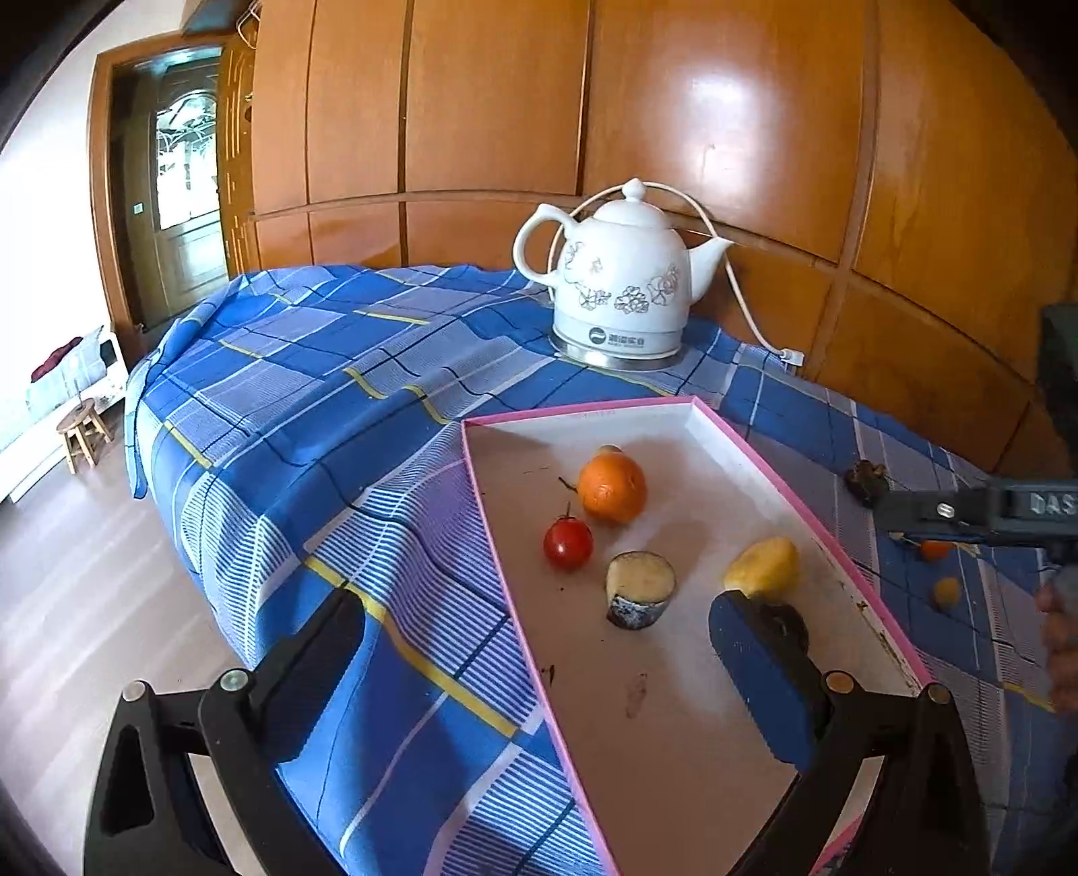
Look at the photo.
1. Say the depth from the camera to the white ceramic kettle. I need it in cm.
35.5 cm
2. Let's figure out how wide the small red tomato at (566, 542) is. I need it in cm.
2.6 cm
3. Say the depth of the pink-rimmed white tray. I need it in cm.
12.8 cm
